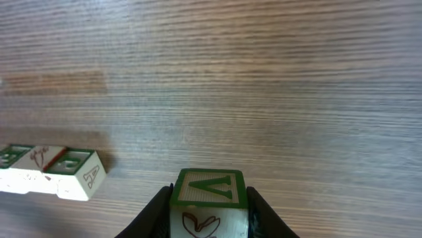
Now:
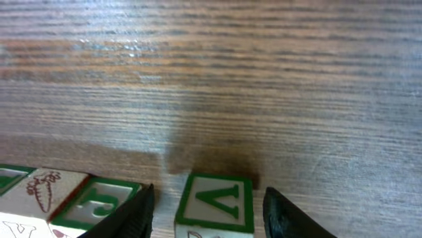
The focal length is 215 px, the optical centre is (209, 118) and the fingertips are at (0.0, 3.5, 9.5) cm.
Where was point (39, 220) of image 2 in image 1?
[37, 171]
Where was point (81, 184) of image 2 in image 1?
[60, 152]
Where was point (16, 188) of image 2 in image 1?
[24, 157]
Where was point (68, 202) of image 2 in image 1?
[52, 162]
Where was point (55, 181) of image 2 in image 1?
[46, 152]
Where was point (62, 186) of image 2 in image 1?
[50, 154]
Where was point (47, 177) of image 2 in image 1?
[41, 150]
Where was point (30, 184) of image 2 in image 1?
[32, 154]
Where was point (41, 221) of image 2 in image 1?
[38, 172]
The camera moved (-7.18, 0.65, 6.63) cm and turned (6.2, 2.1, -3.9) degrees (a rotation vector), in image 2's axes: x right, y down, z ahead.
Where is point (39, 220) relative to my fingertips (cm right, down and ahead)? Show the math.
In image 1: (37, 171)
Lens distortion: small
With the camera's turn undone = (37, 171) rotated by (-6.2, -2.1, 3.9) degrees = (14, 186)
Shift in y = 186 - 220 = -34 px
Pixels from centre = 186 - 118 = 68 px
Depth = (focal length × move down - pixels from centre × move ahead) / shift = (215 × 0.65 - 68 × 6.63) / (-34) = (139.75 - 450.84) / (-34) = -311.09 / (-34) = 9.1 cm
Right of the camera = (x - centre x) × depth / focal length = (39 - 209) × 9.1 / 215 = -7.2 cm
Down from the camera = (y - centre y) × depth / focal length = (220 - 118) × 9.1 / 215 = 4.3 cm
Offset = (right, down, depth) - fingertips = (-7.2, 4.3, 9.1) - (0.0, 3.5, 9.5) = (-7.2, 0.8, -0.4) cm
Is that point where the fingertips would close? no
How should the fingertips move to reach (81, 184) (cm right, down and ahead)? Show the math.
In image 1: (60, 152)
Lens distortion: small
With the camera's turn undone = (60, 152) rotated by (-6.2, -2.1, 3.9) degrees = (42, 167)
Shift in x = 42 - 81 = -39 px
Pixels from centre = 42 - 209 = -167 px
Depth = (focal length × move right - pixels from centre × move ahead) / shift = (215 × (-7.18) - (-167) × 6.63) / (-39) = (-1543.7 - (-1107.21)) / (-39) = -436.49 / (-39) = 11.2 cm
Right of the camera = (x - centre x) × depth / focal length = (81 - 209) × 11.2 / 215 = -6.7 cm
Down from the camera = (y - centre y) × depth / focal length = (184 - 118) × 11.2 / 215 = 3.4 cm
Offset = (right, down, depth) - fingertips = (-6.7, 3.4, 11.2) - (0.0, 3.5, 9.5) = (-6.7, -0.1, 1.7) cm
Is that point where the fingertips would close? no
